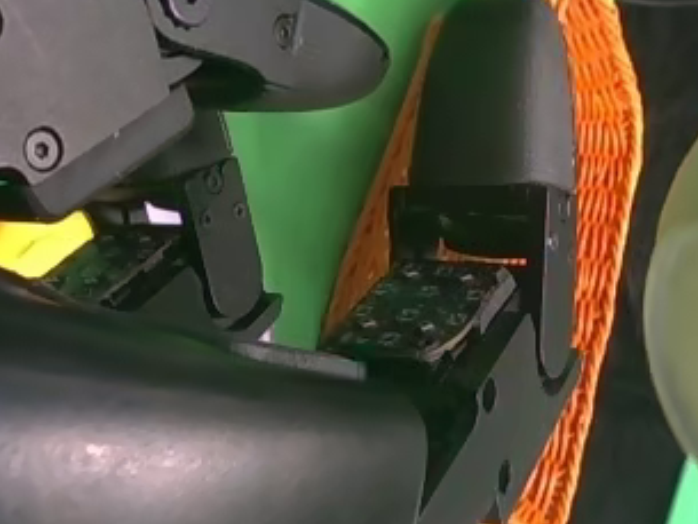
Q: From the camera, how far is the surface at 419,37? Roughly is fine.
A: Roughly 45 cm
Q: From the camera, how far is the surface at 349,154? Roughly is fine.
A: Roughly 40 cm
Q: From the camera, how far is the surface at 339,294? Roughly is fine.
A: Roughly 40 cm
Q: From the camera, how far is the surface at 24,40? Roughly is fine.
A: Roughly 10 cm
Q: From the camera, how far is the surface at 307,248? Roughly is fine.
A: Roughly 38 cm
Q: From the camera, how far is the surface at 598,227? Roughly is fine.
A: Roughly 53 cm
